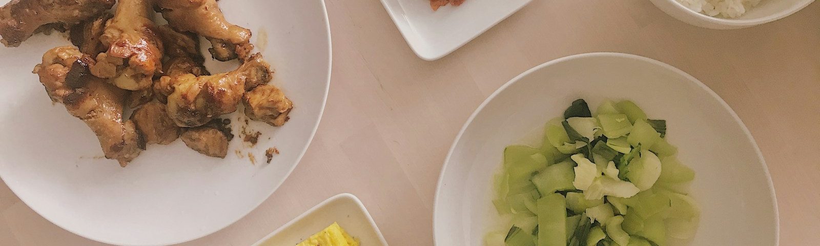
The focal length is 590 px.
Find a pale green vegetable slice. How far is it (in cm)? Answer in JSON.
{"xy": [610, 188], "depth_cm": 37.4}
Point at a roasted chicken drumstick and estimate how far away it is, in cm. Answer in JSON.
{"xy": [90, 101], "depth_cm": 38.3}
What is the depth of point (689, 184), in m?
0.396
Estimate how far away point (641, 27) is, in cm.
40.8
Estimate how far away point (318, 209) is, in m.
0.411
